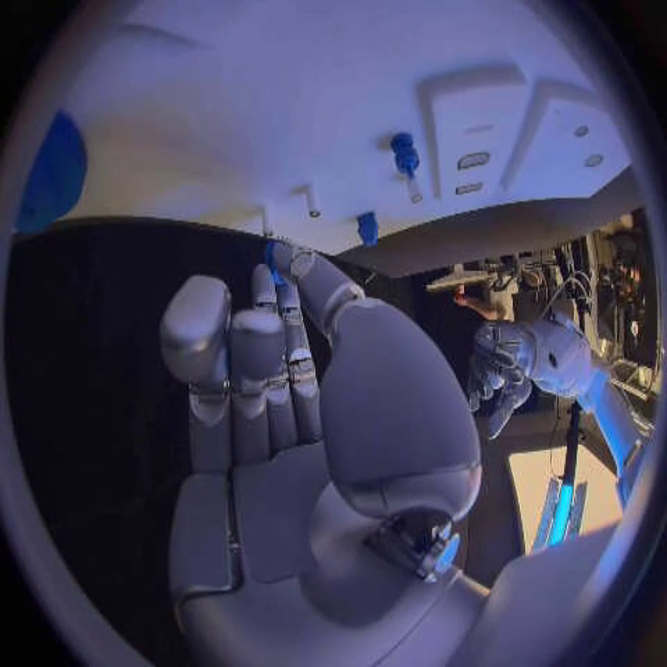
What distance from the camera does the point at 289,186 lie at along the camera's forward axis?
0.116 m

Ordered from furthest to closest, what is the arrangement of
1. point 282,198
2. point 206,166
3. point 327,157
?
point 282,198
point 327,157
point 206,166

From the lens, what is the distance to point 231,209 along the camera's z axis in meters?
0.120

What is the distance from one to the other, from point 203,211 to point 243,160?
0.178 feet

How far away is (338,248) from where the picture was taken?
0.851 ft

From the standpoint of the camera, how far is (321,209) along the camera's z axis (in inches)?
6.03

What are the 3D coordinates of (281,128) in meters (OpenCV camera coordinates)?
(-0.024, -0.080, 0.069)

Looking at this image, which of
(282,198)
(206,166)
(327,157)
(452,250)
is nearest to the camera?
(206,166)

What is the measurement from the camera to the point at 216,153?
0.070 m

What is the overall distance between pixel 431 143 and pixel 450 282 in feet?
4.944

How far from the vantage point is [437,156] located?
86 millimetres

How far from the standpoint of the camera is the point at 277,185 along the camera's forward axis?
112mm

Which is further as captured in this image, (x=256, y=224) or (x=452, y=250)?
(x=452, y=250)

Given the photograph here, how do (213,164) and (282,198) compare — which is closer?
(213,164)

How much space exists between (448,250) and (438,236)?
0.368 ft

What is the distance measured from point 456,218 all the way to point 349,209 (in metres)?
0.148

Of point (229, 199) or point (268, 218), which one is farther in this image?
point (268, 218)

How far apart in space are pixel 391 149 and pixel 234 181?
0.326ft

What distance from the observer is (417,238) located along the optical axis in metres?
0.259

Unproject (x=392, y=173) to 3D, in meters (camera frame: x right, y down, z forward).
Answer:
(0.046, -0.094, 0.114)

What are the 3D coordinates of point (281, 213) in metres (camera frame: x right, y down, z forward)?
(-0.041, -0.083, 0.147)

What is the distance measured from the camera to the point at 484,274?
1.092 meters

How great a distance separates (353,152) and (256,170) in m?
0.059
